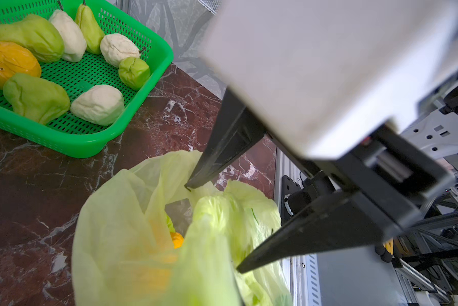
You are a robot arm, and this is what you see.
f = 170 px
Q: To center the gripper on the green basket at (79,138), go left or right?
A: left
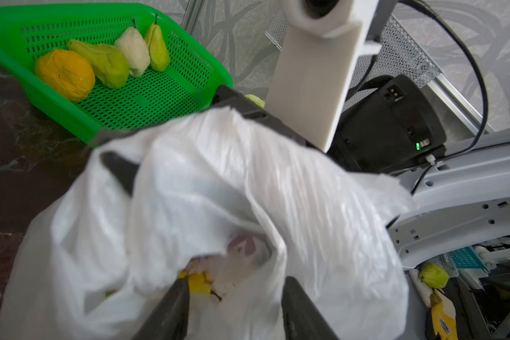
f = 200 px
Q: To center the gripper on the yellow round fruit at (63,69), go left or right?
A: left
